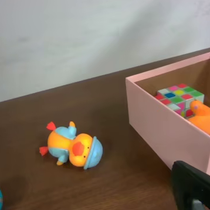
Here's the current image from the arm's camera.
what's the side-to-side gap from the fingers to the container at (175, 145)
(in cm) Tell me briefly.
I'd say 12.2 centimeters right.
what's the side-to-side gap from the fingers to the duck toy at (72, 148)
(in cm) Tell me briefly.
I'd say 1.5 centimeters left.
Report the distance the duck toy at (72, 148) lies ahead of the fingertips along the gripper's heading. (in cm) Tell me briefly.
16.8 centimeters or so.
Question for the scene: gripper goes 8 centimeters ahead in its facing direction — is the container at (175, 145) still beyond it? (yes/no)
Yes.
